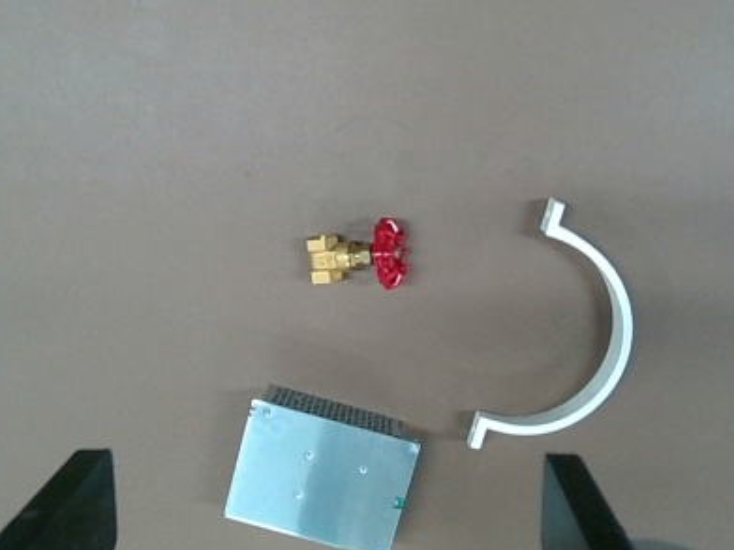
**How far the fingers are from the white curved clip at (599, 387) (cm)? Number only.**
42.8

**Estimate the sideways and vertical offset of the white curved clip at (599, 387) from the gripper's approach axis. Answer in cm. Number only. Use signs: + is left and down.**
-18.0, 9.9

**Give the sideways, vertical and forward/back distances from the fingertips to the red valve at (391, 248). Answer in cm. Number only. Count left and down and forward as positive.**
-2.2, -0.9, 36.0

